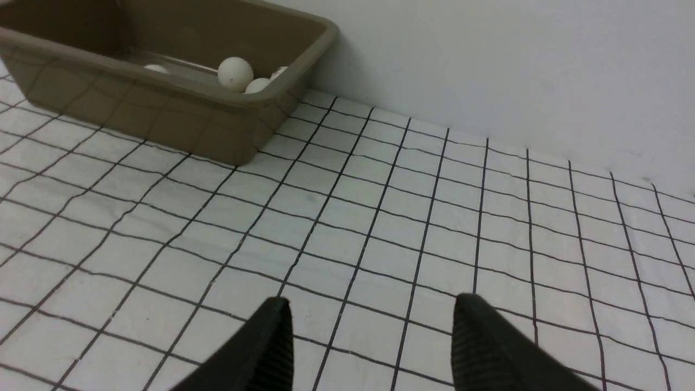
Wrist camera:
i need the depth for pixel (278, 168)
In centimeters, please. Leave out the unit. 49.1
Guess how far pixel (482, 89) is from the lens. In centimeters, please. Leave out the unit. 57.0
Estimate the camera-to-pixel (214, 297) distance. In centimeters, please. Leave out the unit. 35.6
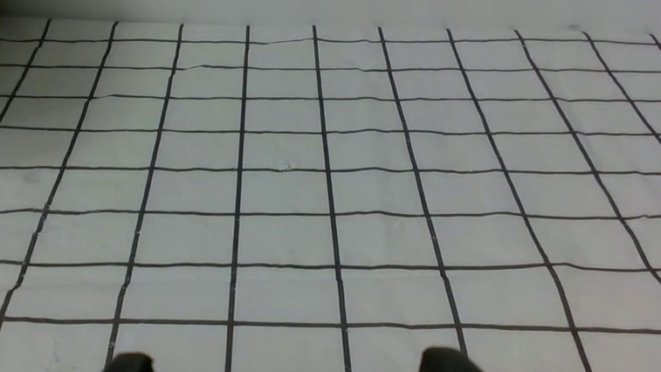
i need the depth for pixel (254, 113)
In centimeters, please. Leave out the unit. 47.9
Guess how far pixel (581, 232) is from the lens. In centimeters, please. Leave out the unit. 39.8
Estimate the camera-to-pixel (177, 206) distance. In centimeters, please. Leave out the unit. 39.9
